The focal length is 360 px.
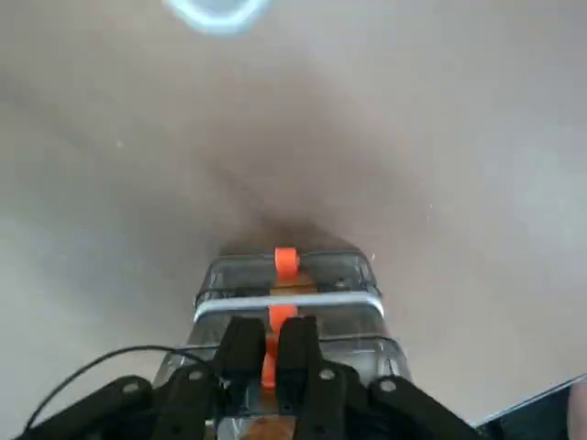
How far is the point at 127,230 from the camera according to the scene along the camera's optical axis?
0.276 metres

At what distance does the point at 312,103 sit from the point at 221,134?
0.209 feet

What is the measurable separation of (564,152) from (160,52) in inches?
10.79

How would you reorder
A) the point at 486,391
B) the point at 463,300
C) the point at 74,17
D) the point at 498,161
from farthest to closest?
the point at 486,391 → the point at 463,300 → the point at 498,161 → the point at 74,17

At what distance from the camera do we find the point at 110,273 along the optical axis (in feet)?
0.974

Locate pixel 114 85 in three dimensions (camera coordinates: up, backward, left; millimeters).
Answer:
(88, -223, 116)

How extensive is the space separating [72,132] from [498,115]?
28.3 centimetres

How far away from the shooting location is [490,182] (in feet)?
0.831

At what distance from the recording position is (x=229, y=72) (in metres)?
0.219

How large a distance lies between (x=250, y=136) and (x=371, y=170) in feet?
0.284

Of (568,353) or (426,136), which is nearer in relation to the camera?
(426,136)

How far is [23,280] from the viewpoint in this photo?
0.987ft

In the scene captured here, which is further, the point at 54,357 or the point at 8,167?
the point at 54,357

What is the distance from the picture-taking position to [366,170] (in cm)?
24.9

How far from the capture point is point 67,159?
248 millimetres

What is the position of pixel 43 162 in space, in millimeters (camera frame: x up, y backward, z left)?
(43, -249, 179)

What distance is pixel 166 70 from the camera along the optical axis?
218mm

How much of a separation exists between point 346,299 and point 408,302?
0.100m

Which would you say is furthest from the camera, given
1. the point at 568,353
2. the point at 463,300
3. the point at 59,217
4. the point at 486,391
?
the point at 486,391

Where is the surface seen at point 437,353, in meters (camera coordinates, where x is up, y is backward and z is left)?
(-0.125, -0.340, -0.137)

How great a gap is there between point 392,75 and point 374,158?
54 millimetres

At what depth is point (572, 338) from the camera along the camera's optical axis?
330mm

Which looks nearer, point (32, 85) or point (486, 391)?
point (32, 85)
